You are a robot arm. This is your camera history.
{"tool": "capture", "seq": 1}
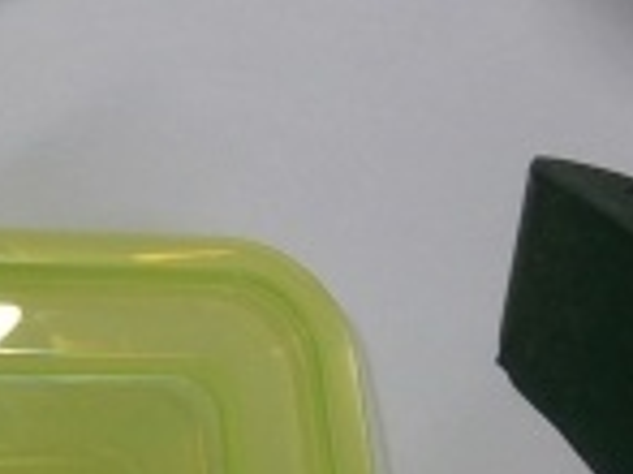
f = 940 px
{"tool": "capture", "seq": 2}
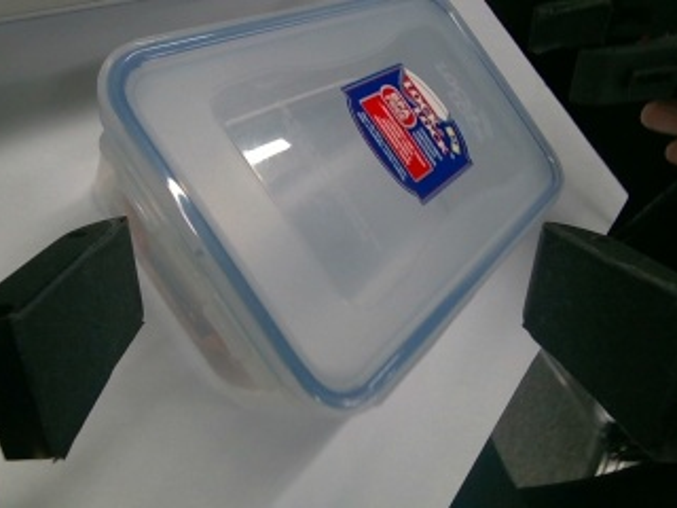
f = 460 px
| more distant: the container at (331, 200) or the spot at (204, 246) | The container at (331, 200). |
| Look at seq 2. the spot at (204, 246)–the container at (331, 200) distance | 2 in. |
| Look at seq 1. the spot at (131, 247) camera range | 7 in. |
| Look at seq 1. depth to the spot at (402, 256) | 10 in. |
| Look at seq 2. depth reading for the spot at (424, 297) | 6 in. |
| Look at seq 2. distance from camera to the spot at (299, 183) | 6 in. |
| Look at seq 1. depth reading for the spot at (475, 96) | 11 in. |
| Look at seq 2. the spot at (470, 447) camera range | 9 in. |
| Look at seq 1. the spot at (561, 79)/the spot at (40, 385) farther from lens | The spot at (561, 79). |
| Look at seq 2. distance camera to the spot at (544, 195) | 9 in. |
